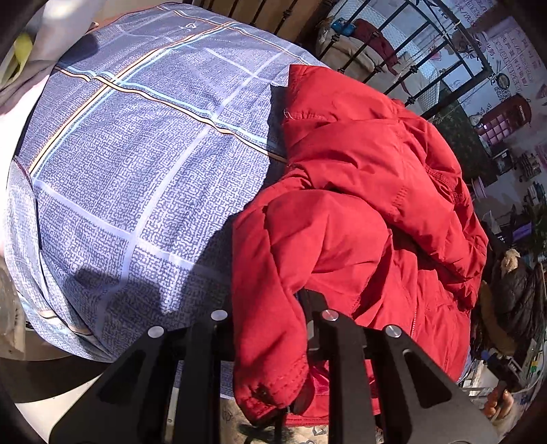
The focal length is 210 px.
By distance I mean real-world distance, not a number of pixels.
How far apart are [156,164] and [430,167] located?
1.040 feet

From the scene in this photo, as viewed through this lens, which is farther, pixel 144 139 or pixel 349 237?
pixel 144 139

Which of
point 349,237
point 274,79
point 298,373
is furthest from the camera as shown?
point 274,79

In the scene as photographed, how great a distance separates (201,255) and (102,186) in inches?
4.62

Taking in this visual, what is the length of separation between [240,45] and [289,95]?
0.212 m

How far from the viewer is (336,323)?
75 millimetres

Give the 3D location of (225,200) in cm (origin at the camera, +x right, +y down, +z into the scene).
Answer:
(-4.6, -2.3, 19.8)

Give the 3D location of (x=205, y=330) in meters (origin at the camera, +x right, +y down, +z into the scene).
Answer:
(-0.026, 0.042, 0.072)

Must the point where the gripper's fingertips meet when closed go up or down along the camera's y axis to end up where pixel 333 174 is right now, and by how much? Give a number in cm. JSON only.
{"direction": "up", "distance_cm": 7.4}

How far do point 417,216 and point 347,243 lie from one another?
11.0 cm

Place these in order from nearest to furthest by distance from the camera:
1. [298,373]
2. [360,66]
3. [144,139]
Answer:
[298,373]
[144,139]
[360,66]

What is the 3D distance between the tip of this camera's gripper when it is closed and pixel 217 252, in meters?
0.064

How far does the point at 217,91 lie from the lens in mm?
242

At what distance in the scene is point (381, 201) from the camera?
16.1 cm

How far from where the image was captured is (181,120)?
0.206m

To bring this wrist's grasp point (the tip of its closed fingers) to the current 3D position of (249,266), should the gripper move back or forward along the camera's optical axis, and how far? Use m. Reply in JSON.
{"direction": "back", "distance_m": 0.030}

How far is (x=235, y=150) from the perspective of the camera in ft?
0.743

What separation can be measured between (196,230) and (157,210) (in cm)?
3.9

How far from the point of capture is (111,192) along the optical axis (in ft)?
0.478

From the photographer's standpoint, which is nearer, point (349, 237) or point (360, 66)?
point (349, 237)

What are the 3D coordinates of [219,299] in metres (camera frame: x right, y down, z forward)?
(-0.044, 0.061, 0.159)

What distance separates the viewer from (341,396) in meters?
0.042

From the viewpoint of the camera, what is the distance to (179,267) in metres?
0.153

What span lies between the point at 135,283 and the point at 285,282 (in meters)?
0.122

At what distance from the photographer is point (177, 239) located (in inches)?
6.28

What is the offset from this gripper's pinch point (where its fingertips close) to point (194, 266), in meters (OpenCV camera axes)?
(-0.063, 0.000, 0.028)

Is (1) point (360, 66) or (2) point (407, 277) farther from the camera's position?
(1) point (360, 66)
